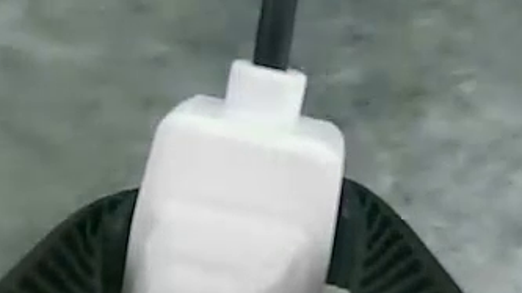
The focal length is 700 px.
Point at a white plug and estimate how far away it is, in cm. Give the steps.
Location: (235, 215)
Edge pixels: (131, 229), (324, 270)
Size in the image = √((324 − 131)² + (270 − 229)²) = 197 px
Physical size ≈ 3.2 cm
Depth = focal length × physical size ÷ size in the image = 700 × 3.2 ÷ 197 = 11.4 cm
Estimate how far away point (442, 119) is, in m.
0.17
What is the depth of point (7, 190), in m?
0.16
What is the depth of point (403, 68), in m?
0.17
